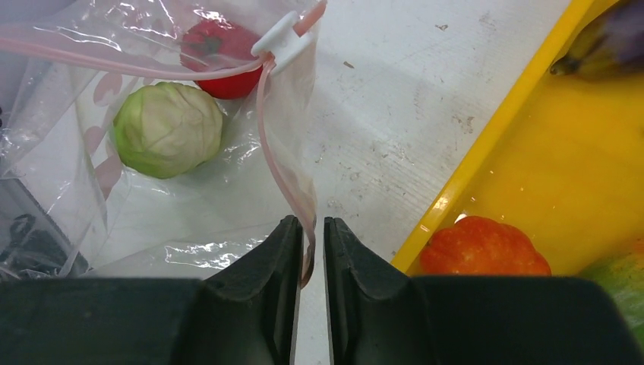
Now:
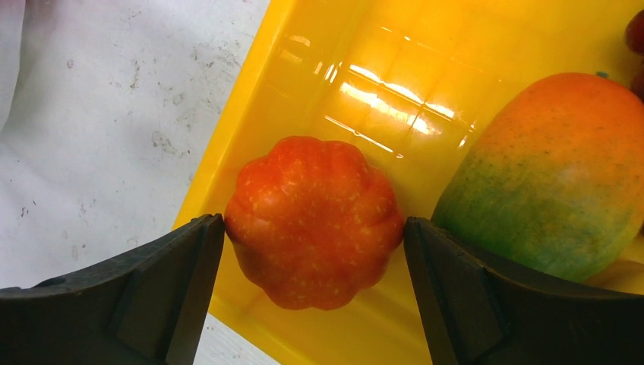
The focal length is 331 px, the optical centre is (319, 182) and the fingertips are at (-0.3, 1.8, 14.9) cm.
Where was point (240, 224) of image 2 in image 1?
[455, 269]
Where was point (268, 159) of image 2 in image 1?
[468, 229]
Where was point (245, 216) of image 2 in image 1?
[459, 264]
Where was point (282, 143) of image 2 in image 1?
[475, 220]
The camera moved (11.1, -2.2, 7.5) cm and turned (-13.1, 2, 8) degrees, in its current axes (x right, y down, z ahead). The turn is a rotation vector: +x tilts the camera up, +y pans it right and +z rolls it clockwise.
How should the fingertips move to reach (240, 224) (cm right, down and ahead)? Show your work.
Same point in image 1: (455, 269)
Lens distortion: small
Corrected for the turn = (455, 269) rotated by (13.1, -2, -8) degrees = (443, 173)
Shift in x = 443 - 240 = 203 px
Pixels from centre = 443 - 319 = 124 px
Depth = (focal length × move right - pixels from centre × move ahead) / shift = (331 × 11.1 - 124 × 7.5) / 203 = (3674.1 - 930) / 203 = 2744.1 / 203 = 13.5 cm
Right of the camera = (x - centre x) × depth / focal length = (240 - 319) × 13.5 / 331 = -3.2 cm
Down from the camera = (y - centre y) × depth / focal length = (224 - 182) × 13.5 / 331 = 1.7 cm
Offset = (right, down, depth) - fingertips = (-3.2, 1.7, 13.5) - (-0.3, 1.8, 14.9) = (-2.9, -0.1, -1.4) cm
Between the fingers? maybe
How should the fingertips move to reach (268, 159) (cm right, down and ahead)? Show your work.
Same point in image 1: (468, 229)
Lens distortion: small
Corrected for the turn = (468, 229) rotated by (13.1, -2, -8) degrees = (454, 133)
Shift in x = 454 - 268 = 186 px
Pixels from centre = 454 - 319 = 135 px
Depth = (focal length × move right - pixels from centre × move ahead) / shift = (331 × 11.1 - 135 × 7.5) / 186 = (3674.1 - 1012.5) / 186 = 2661.6 / 186 = 14.3 cm
Right of the camera = (x - centre x) × depth / focal length = (268 - 319) × 14.3 / 331 = -2.2 cm
Down from the camera = (y - centre y) × depth / focal length = (159 - 182) × 14.3 / 331 = -1.0 cm
Offset = (right, down, depth) - fingertips = (-2.2, -1.0, 14.3) - (-0.3, 1.8, 14.9) = (-1.9, -2.8, -0.6) cm
Between the fingers? no
